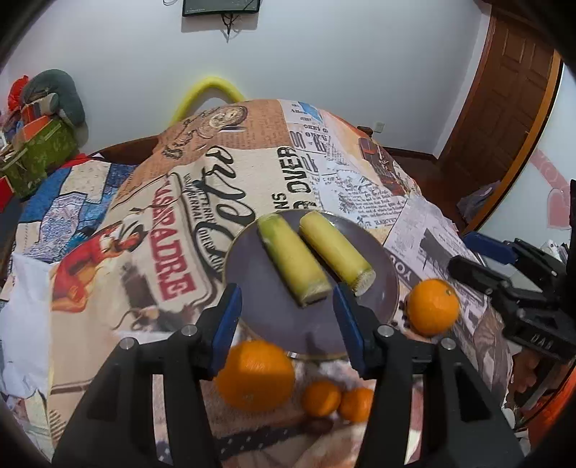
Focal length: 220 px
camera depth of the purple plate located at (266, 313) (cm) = 20.4
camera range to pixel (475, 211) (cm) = 122.2
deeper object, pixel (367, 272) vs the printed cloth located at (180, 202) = printed cloth located at (180, 202)
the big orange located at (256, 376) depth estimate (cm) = 12.8
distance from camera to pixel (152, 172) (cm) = 39.7
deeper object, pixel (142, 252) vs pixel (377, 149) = pixel (377, 149)
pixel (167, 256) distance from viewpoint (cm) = 22.8
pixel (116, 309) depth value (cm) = 16.5
